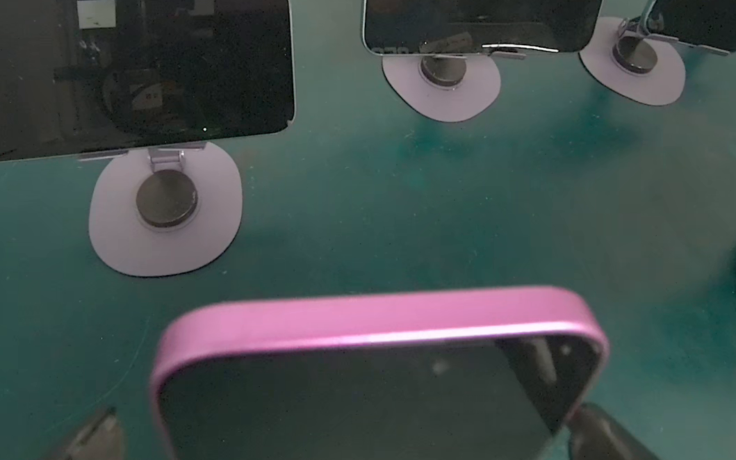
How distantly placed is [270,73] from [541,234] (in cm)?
18.7

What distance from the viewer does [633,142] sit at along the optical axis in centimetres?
33.5

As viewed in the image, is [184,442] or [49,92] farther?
[49,92]

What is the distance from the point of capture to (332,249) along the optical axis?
0.270m

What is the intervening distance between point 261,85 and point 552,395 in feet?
0.549

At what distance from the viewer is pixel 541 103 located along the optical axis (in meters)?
0.338

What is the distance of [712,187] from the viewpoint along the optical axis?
1.074ft

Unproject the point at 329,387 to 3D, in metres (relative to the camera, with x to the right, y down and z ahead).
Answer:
(-0.006, 0.021, 0.073)

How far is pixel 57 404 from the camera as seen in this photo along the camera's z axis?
0.220 meters

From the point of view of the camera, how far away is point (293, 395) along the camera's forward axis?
73mm

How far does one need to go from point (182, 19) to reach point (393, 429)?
16.5cm

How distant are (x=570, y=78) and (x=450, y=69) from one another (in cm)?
9.7

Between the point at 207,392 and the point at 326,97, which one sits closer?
the point at 207,392

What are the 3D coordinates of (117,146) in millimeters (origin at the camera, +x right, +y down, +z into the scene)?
(-115, -36, 206)

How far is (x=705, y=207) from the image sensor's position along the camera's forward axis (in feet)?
1.050

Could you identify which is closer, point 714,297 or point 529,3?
point 529,3

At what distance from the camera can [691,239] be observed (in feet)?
1.011
